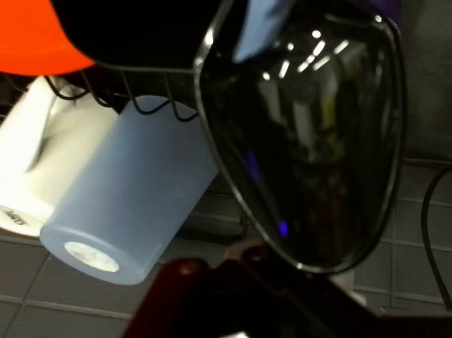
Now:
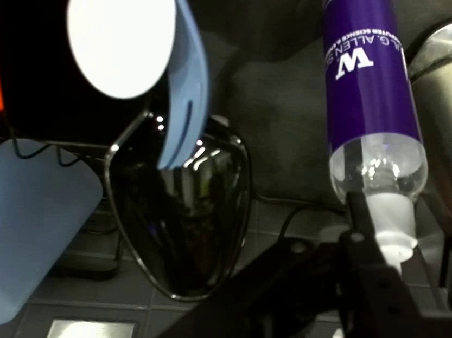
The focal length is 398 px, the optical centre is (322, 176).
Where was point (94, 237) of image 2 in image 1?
[223, 200]
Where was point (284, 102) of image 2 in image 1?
[427, 30]
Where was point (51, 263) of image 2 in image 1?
[178, 225]
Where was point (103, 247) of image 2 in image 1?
[231, 210]
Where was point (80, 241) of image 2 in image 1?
[210, 203]
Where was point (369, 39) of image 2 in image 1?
out of view
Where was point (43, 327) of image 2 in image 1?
hidden
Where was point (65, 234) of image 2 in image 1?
[191, 195]
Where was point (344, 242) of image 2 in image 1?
on the gripper
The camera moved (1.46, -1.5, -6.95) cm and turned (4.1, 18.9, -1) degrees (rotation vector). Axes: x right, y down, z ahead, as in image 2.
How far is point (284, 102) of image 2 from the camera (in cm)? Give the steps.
Same point in image 1: (427, 30)
Lens distortion: small
Without the rotation = (427, 30) rotated by (-4.1, -18.9, 1) degrees = (295, 66)
Disparity in y = 66 - 102 = -36 px
Pixels from centre = 66 - 176 = -110 px
Depth = (focal length * move down - pixels from centre * move ahead) / disparity = (398 * (-1.5) - (-110) * (-6.95)) / (-36) = (-597 - 764.5) / (-36) = -1361.5 / (-36) = 37.8 cm
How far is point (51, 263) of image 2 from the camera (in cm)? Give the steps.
Same point in image 1: (178, 225)
Lens distortion: small
Without the rotation = (178, 225) rotated by (-4.1, -18.9, 1) degrees = (-3, 263)
Disparity in x = -3 - 51 = -54 px
Pixels from centre = -3 - 322 = -325 px
Depth = (focal length * move right - pixels from centre * move ahead) / disparity = (398 * 1.46 - (-325) * (-6.95)) / (-54) = (581.08 - 2258.75) / (-54) = -1677.67 / (-54) = 31.1 cm
